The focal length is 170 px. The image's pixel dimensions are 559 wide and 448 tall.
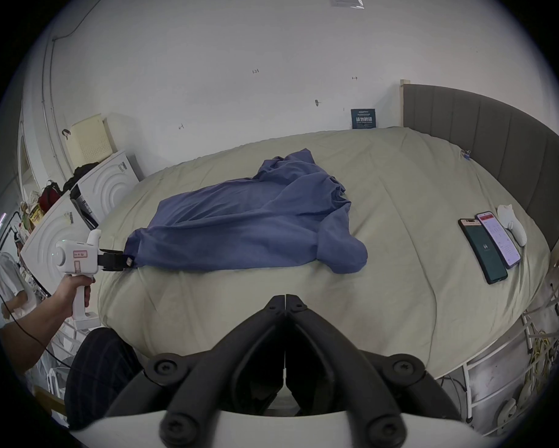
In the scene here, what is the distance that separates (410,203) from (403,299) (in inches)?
9.29

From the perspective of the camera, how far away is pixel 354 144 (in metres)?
0.636

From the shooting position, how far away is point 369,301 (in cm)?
20.3

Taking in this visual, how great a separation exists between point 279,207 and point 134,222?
0.621m

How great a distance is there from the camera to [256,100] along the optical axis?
92.5 centimetres

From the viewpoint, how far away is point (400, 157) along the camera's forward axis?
1.559 ft

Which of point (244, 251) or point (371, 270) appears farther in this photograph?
point (244, 251)

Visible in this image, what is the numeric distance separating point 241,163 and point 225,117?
56.9 cm

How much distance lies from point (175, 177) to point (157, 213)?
15.89 inches

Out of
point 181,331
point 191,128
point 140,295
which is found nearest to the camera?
point 181,331

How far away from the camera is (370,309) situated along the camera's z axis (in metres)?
0.195

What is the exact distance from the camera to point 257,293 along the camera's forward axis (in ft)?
0.823

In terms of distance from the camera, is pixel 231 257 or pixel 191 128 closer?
pixel 231 257

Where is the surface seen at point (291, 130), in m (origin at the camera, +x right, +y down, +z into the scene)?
(0.079, -0.622, 1.045)

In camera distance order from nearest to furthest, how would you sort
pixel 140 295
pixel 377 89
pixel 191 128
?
pixel 140 295 < pixel 377 89 < pixel 191 128

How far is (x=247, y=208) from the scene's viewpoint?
41.4 cm

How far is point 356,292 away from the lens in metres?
0.218

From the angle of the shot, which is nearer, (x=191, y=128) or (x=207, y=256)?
(x=207, y=256)

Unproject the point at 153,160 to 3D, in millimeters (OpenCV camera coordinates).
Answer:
(-1128, -556, 1212)

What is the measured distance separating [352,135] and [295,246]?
76.3cm

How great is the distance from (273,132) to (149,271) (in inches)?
41.84

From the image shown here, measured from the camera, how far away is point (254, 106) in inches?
37.36

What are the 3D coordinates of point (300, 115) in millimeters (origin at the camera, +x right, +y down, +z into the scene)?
(129, -702, 976)
